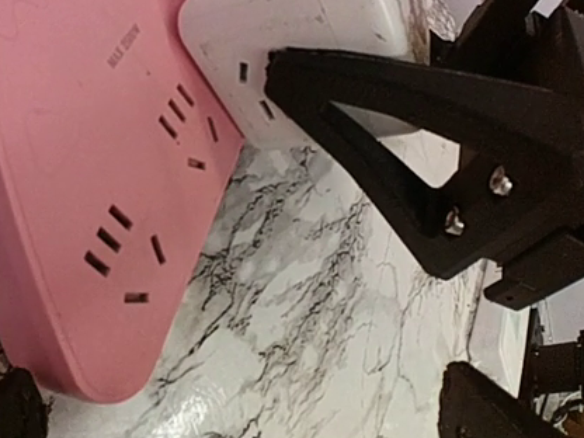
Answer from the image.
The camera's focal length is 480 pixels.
| the pink block lateral offset from jaws (centimetres) | left 3 |
| Vertical gripper aim correction toward the pink block (wrist cam) | up |
| gripper advance to level with the pink block (centimetres) | 3 |
